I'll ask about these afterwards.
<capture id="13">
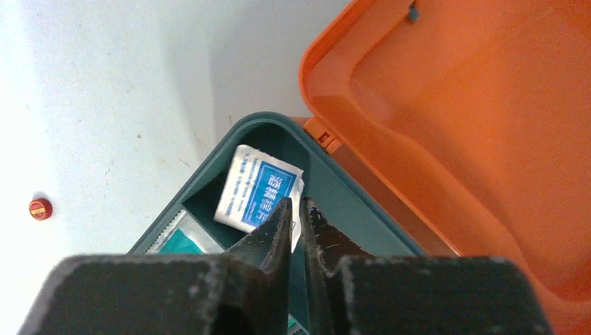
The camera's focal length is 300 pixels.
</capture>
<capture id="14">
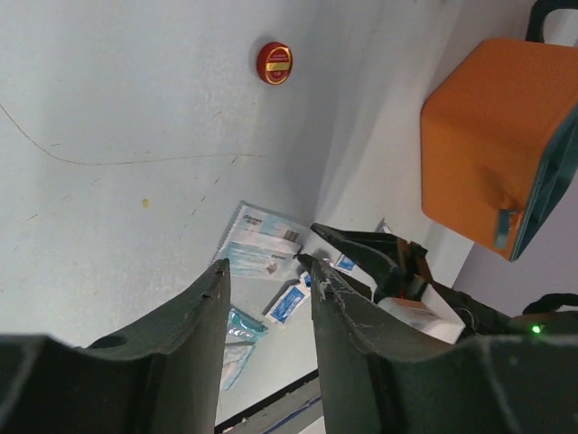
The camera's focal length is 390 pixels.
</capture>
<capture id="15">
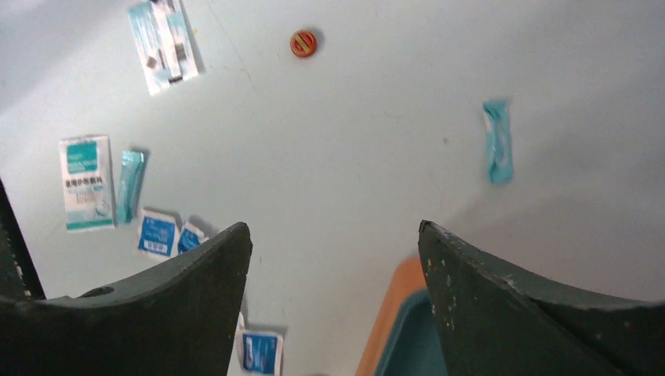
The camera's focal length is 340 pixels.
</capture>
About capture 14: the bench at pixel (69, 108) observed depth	18 cm
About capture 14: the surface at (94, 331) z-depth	25 cm
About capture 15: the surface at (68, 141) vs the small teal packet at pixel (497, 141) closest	the small teal packet at pixel (497, 141)
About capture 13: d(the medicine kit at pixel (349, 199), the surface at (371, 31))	9 cm
